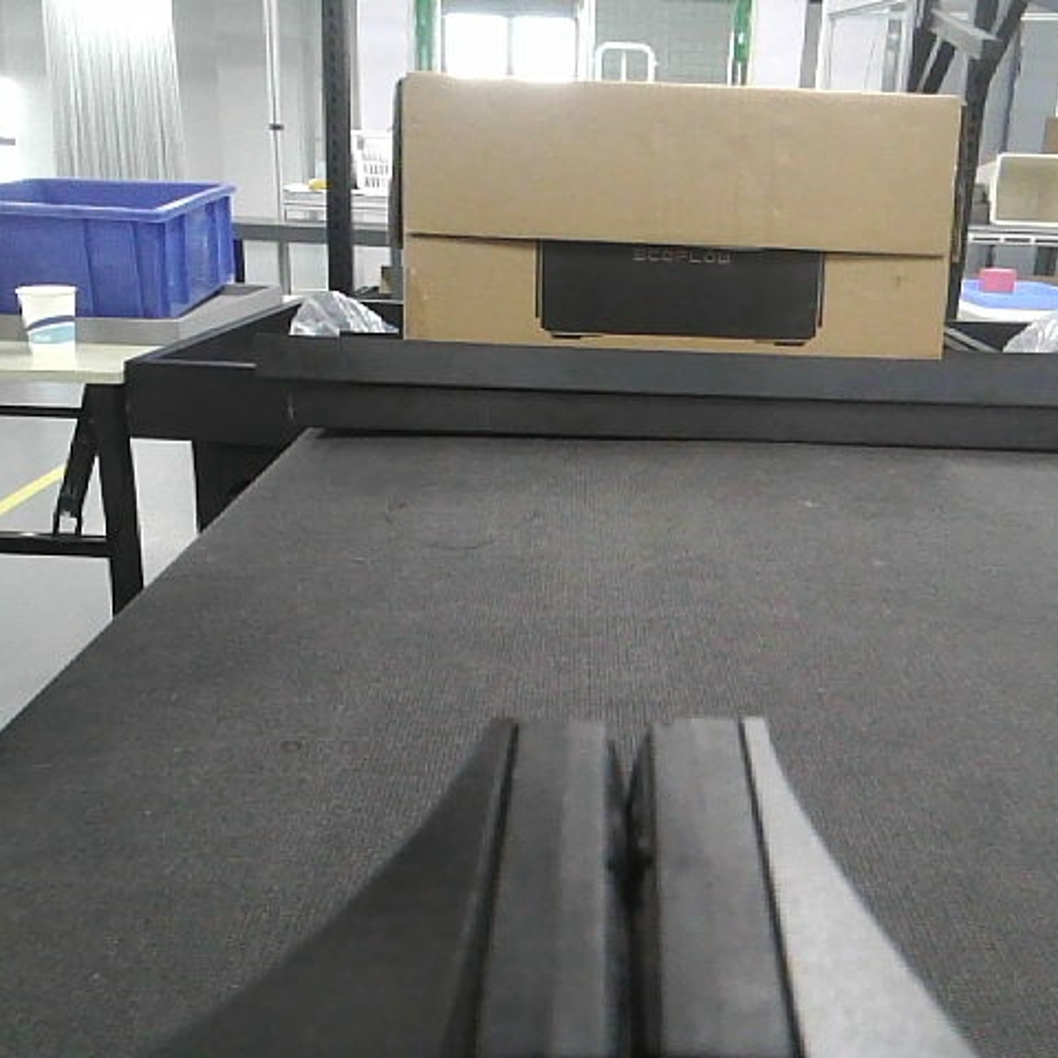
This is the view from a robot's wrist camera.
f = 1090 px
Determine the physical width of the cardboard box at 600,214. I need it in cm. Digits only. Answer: 21.3
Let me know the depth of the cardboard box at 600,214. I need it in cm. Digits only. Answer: 86.3
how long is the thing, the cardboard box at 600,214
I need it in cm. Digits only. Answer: 43.8
